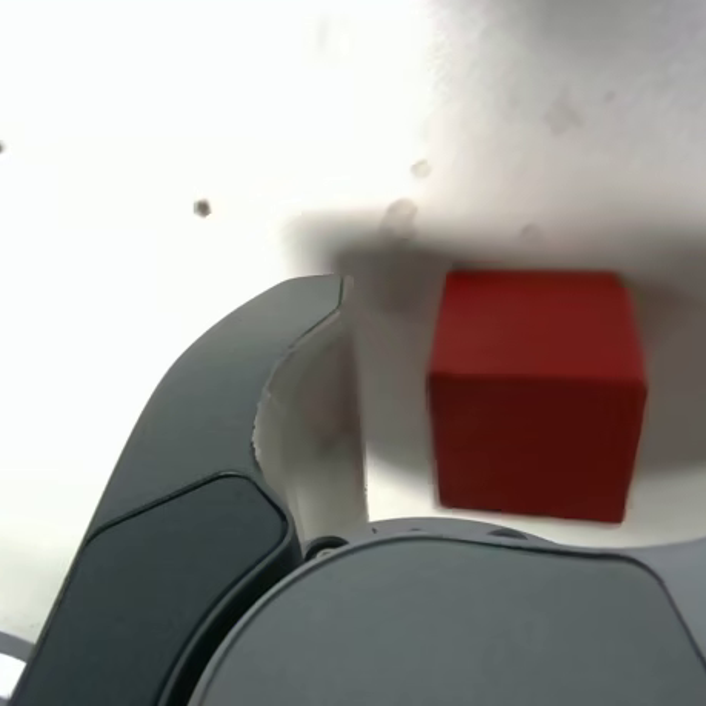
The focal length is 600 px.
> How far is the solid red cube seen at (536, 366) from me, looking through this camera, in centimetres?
10.8 cm
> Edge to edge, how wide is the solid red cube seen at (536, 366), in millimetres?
38 mm
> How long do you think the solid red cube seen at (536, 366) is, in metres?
0.053 m
